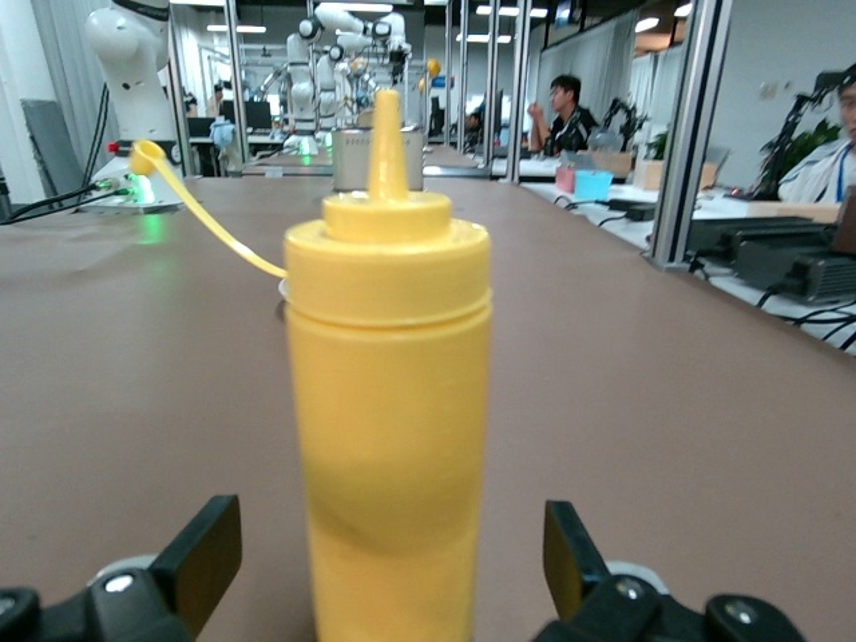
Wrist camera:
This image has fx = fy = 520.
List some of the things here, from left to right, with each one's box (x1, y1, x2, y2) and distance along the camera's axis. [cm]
1. yellow squeeze bottle: [285, 91, 491, 642], 12.5 cm
2. blue box: [574, 170, 614, 201], 157.0 cm
3. black electronic device: [686, 217, 827, 263], 81.2 cm
4. black electronic device: [732, 230, 856, 305], 63.9 cm

